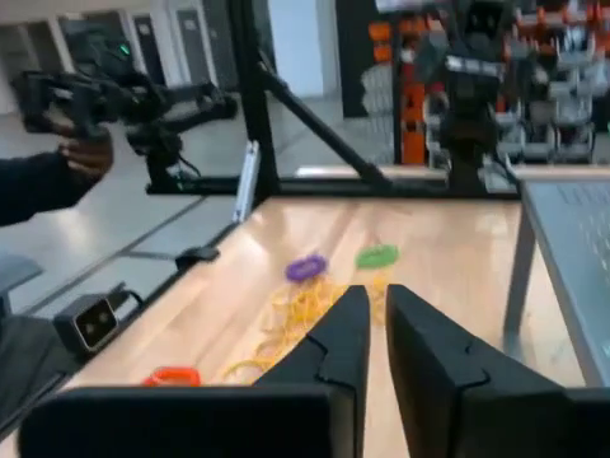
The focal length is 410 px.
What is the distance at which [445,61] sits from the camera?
47.8 cm

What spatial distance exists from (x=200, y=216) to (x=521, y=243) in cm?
290.7

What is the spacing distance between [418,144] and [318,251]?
2.251m

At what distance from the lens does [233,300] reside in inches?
19.27

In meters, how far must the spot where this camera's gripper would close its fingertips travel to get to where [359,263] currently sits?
0.424

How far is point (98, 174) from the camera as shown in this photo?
636mm

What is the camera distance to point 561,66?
6.014 feet

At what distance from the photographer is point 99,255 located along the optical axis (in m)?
2.662

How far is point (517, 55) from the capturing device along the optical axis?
0.438 m

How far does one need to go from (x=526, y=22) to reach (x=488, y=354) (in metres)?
2.261

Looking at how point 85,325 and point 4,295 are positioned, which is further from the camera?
point 4,295

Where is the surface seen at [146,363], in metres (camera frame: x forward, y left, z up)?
(0.409, 0.153, -0.130)

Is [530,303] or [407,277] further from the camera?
[407,277]

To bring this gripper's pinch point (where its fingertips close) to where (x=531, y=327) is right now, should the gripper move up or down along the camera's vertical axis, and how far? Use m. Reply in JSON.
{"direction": "down", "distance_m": 0.077}

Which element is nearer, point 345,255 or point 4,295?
point 345,255

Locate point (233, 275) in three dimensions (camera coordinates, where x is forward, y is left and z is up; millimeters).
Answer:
(542, 92, -60)

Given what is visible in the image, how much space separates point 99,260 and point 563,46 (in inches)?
109.13

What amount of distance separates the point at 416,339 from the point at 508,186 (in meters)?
0.662

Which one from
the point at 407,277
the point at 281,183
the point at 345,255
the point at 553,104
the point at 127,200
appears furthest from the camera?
the point at 127,200

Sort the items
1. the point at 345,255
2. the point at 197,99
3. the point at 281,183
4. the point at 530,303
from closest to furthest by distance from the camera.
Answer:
the point at 530,303 < the point at 345,255 < the point at 281,183 < the point at 197,99

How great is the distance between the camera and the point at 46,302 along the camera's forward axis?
2228mm

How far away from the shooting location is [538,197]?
282mm

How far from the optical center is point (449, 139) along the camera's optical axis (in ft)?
2.112

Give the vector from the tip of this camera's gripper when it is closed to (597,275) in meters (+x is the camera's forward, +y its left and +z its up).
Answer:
(0.081, -0.124, -0.003)

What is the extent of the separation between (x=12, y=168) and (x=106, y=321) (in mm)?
328

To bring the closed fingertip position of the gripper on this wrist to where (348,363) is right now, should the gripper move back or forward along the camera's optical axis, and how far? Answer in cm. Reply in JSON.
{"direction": "back", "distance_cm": 4.4}

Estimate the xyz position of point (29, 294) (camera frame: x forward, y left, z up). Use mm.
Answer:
(2328, 1490, -357)
